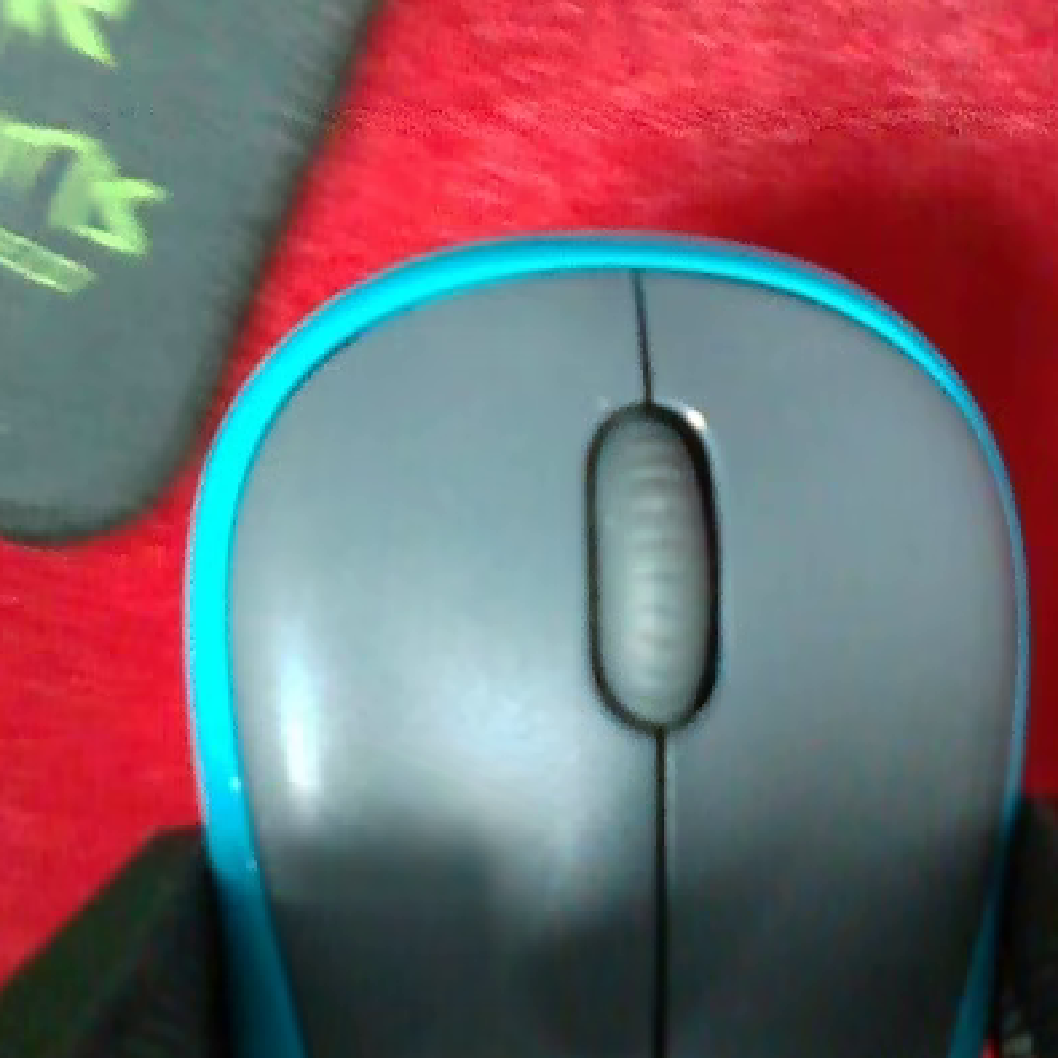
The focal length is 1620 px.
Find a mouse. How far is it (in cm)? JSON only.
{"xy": [606, 566], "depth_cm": 9.3}
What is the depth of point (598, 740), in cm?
9.2
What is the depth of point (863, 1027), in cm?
9.0
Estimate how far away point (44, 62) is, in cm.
16.4
